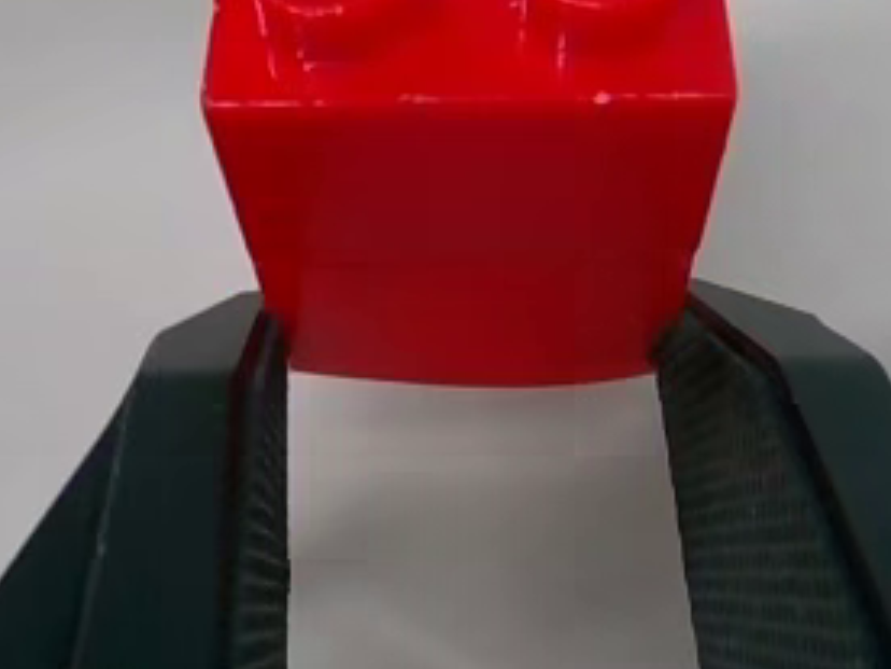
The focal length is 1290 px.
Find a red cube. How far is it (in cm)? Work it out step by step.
Pixel: (472, 69)
Edges: (211, 50), (731, 50)
Apparent size = 731 - 211 = 520 px
True size ≈ 3.1 cm
Distance = focal length × true size / apparent size = 1290 × 3.1 / 520 = 7.7 cm
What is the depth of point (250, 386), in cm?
8.2
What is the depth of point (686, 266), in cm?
8.7
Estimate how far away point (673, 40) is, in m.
0.077
